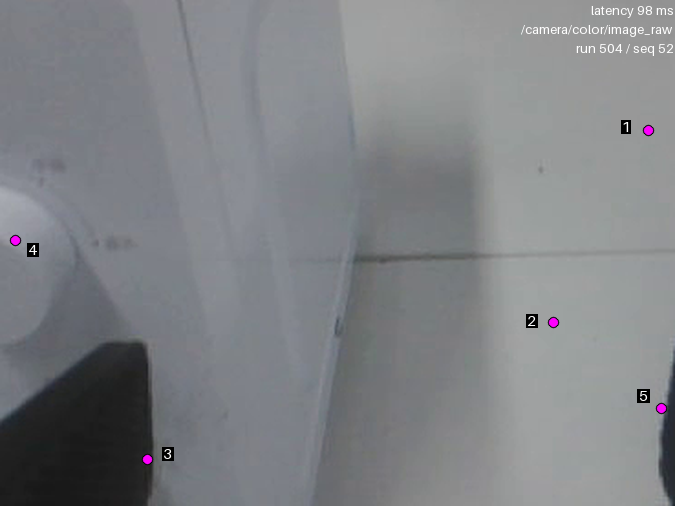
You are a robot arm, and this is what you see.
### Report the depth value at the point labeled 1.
0.641 m

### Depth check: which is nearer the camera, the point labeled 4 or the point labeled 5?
The point labeled 4

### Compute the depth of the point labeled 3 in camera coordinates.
0.123 m

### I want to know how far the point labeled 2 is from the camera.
0.476 m

